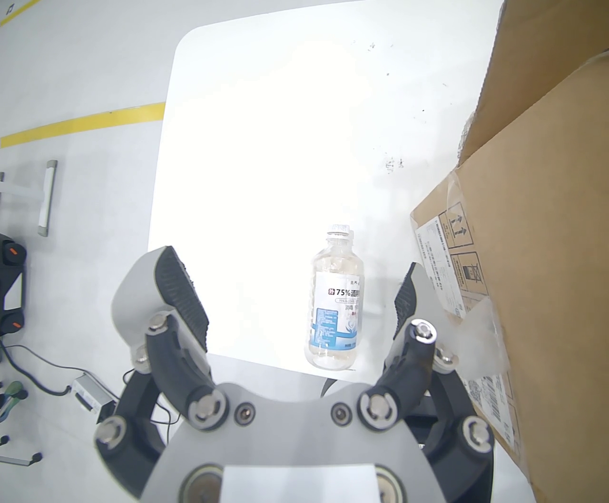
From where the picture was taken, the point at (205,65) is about 0.399 m away.
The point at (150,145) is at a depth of 1.166 m.
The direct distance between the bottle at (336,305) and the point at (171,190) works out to 0.347 m.
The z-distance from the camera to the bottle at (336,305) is 0.267 m.
